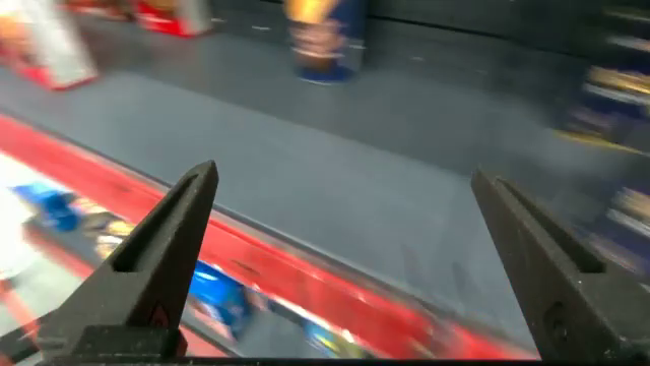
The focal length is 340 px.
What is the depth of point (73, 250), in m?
0.725
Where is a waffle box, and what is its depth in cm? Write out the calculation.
Pixel: (175, 16)
Edge pixels: (137, 18), (210, 18)
Size in pixels = 210 - 137 = 73 px
Physical size ≈ 11.6 cm
Distance from the camera = focal length * physical size / size in pixels = 340 * 11.6 / 73 = 54.0 cm
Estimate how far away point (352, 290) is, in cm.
25.6
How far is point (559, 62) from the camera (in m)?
0.382
